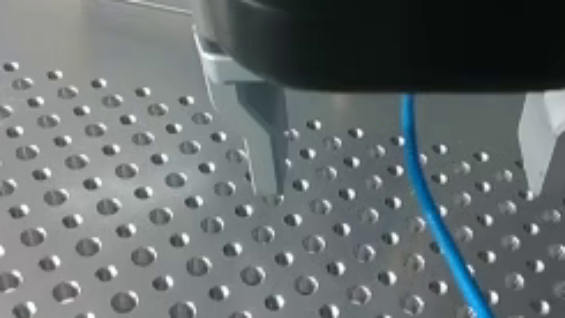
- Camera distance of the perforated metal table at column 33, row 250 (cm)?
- Approximately 26.3 cm
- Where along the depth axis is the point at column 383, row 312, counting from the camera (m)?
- Approximately 0.254 m
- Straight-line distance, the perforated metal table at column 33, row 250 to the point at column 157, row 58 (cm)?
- Approximately 12.2 cm
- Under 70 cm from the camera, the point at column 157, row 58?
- Yes
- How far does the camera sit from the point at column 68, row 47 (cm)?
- Approximately 34.8 cm
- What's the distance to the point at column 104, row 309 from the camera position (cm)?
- Approximately 24.7 cm
